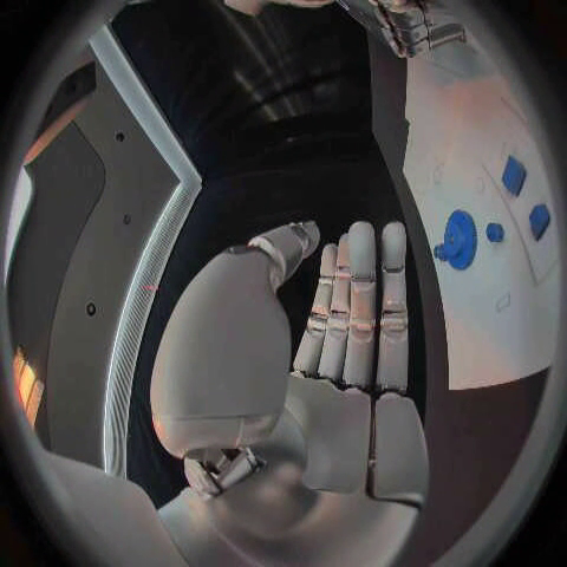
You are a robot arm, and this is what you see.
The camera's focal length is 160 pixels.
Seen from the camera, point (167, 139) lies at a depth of 135.4 centimeters.
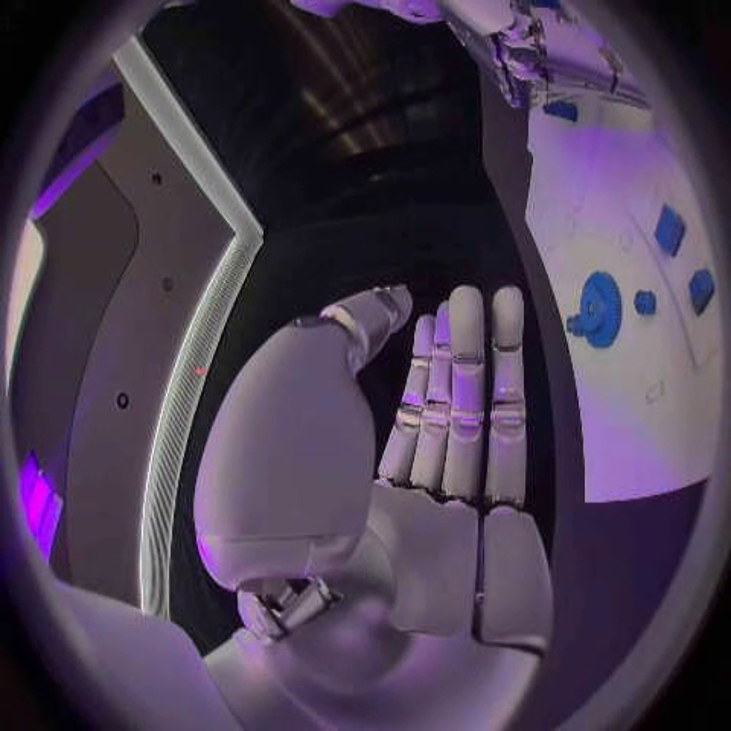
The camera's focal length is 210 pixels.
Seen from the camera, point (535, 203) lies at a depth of 24.8 centimeters.
